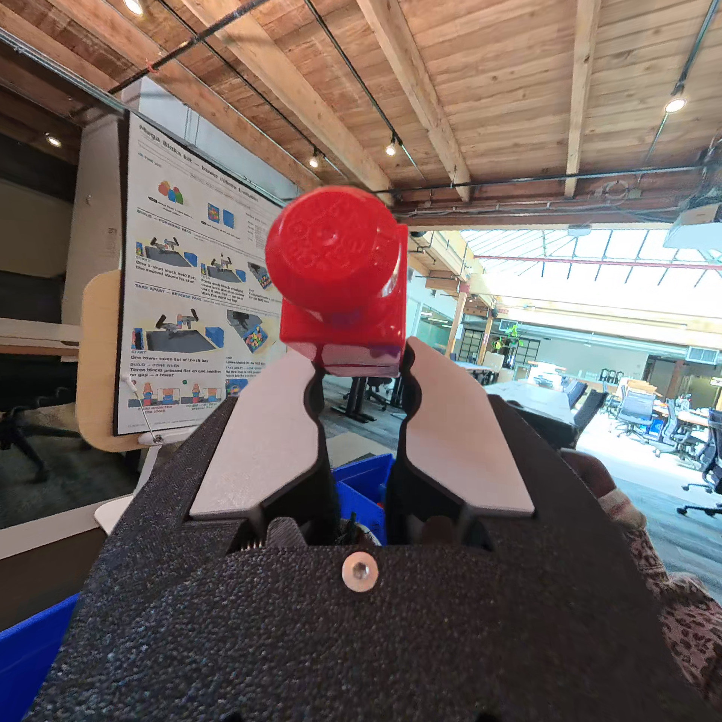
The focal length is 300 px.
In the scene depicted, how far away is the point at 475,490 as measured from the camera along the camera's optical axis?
0.216 ft

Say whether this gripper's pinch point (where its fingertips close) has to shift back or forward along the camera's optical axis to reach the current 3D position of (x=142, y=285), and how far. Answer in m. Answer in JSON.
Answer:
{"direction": "forward", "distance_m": 0.263}

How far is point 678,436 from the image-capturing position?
4.89m

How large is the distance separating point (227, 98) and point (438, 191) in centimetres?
298.5

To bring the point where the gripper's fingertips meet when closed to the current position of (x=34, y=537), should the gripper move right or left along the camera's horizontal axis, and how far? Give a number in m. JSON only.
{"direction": "left", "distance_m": 0.435}

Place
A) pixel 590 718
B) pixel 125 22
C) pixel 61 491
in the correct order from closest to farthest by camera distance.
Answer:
pixel 590 718 < pixel 61 491 < pixel 125 22

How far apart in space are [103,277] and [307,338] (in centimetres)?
42.9

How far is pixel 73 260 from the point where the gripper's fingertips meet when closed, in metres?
6.23

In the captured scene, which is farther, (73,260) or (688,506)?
(73,260)

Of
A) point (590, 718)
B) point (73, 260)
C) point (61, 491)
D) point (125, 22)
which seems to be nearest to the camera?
point (590, 718)

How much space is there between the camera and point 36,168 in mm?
4627

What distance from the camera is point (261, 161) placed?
4.61m

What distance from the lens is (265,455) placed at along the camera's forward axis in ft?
0.24

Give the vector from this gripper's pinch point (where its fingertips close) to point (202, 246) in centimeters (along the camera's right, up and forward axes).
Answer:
(-25.4, 17.4, 33.9)

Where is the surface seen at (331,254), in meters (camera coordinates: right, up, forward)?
(-0.006, 0.023, 0.067)

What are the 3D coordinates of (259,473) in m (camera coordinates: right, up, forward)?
(-0.024, -0.026, 0.070)

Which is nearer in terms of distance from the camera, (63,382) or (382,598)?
(382,598)

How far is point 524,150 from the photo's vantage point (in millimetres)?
3421

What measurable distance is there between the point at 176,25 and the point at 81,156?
115.15 inches

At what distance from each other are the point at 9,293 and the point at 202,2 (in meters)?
2.49

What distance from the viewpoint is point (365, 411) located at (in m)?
4.13

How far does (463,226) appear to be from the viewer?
4.46 m

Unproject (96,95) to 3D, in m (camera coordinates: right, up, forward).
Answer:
(-2.673, 2.684, 3.060)

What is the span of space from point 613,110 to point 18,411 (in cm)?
482.5

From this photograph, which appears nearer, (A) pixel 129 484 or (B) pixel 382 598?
(B) pixel 382 598

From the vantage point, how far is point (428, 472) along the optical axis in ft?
0.23

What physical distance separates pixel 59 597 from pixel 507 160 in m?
4.76
